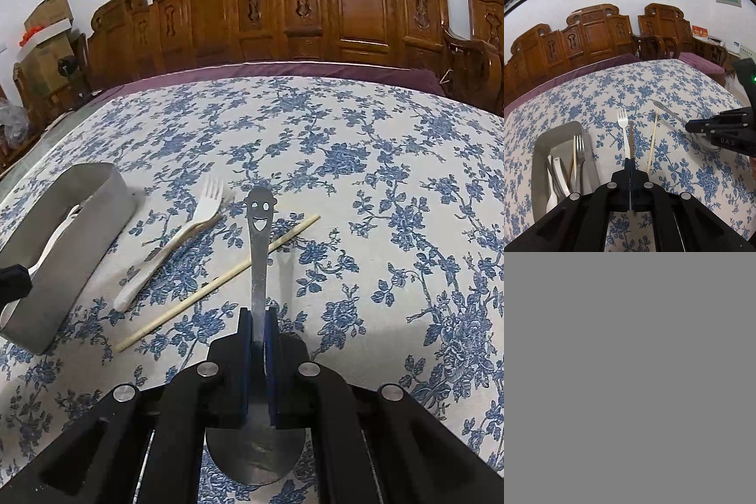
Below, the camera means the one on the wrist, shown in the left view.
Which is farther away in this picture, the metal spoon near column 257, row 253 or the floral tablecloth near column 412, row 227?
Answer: The floral tablecloth
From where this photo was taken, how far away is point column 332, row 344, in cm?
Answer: 15.6 cm
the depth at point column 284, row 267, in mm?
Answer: 196 mm
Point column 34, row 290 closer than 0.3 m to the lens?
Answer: Yes
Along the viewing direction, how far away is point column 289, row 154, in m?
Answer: 0.280 m
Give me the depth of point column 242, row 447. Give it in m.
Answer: 0.086 m
